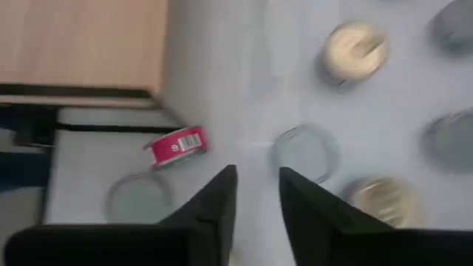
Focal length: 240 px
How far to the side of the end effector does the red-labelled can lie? left by 79 mm
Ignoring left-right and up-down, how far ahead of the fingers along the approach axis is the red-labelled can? 170 mm
